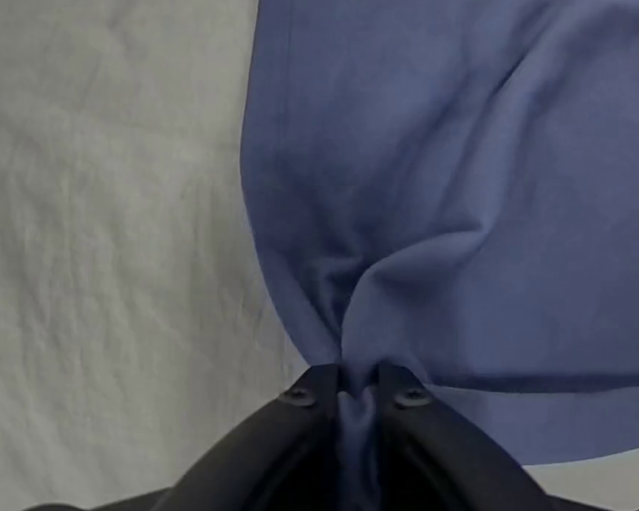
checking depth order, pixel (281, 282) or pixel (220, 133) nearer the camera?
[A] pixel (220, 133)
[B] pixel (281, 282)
B
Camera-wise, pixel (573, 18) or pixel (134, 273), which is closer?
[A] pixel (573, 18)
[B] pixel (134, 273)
B
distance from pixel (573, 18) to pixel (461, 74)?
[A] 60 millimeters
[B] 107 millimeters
B
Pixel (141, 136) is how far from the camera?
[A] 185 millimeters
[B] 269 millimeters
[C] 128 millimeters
A
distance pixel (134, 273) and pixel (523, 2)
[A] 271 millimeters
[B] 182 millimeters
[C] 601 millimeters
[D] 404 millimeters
A
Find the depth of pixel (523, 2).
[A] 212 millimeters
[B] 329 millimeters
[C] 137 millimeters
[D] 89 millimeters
A
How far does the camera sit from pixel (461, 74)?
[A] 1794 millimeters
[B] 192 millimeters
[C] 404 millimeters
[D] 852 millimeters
B
